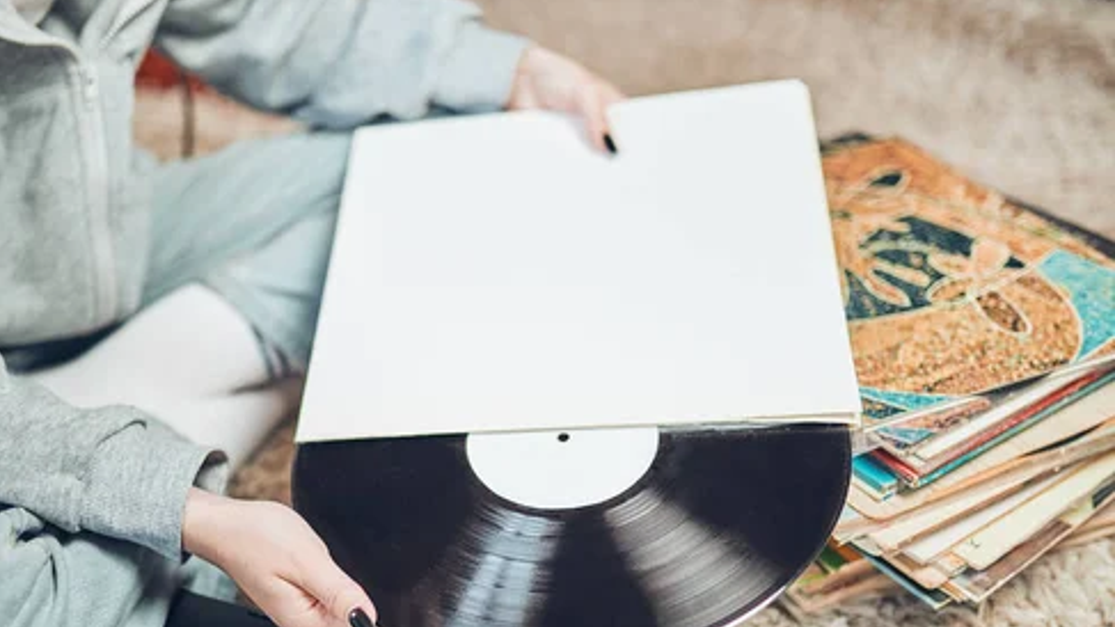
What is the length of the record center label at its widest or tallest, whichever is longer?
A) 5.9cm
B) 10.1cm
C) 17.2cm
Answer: B
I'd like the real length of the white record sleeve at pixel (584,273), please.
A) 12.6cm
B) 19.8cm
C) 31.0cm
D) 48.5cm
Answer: C
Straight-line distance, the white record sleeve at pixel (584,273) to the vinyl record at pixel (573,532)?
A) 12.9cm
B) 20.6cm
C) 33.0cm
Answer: B
